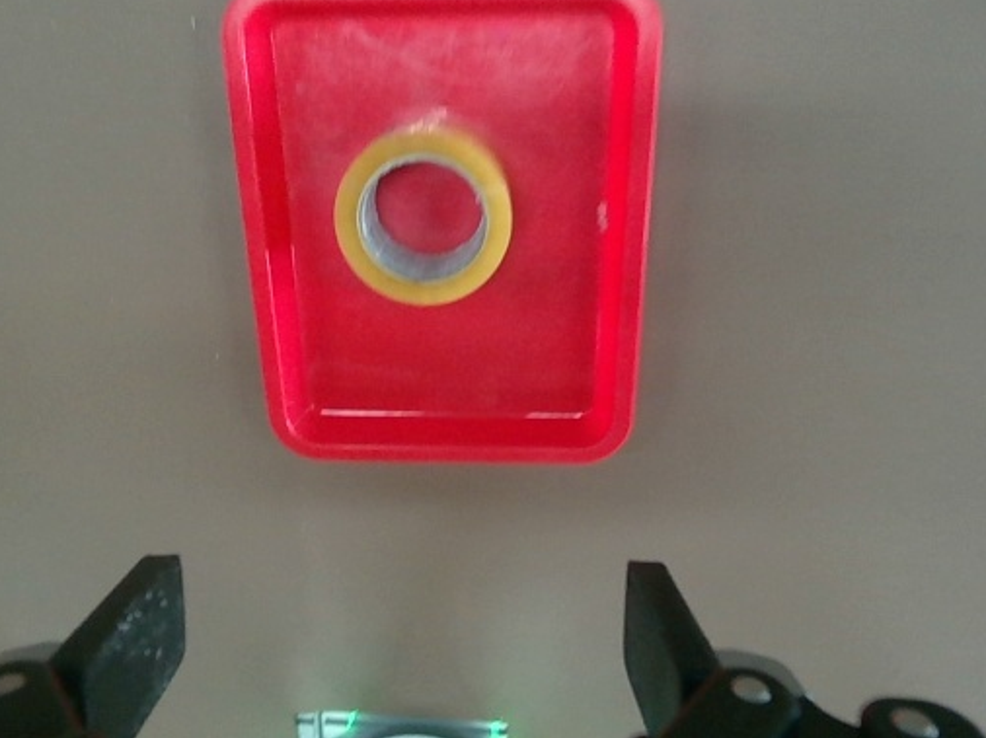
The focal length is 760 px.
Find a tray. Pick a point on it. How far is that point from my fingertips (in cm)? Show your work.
Where the fingertips would meet: pixel (411, 579), depth ≈ 16.4 cm
Tray: pixel (283, 226), depth ≈ 52.2 cm
Forward = object depth - fingertip depth = 52.2 - 16.4 = 35.8 cm
Right of the fingertips ≈ -11.2 cm
Down from the fingertips ≈ -11.4 cm
Total distance = sqrt(forward^2 + right^2 + down^2) = sqrt(35.8^2 + (-11.2)^2 + (-11.4)^2) = 39.2 cm
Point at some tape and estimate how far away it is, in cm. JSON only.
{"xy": [421, 219], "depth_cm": 52.4}
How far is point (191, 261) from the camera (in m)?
0.545
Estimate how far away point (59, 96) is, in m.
0.506
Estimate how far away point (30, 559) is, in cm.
65.4
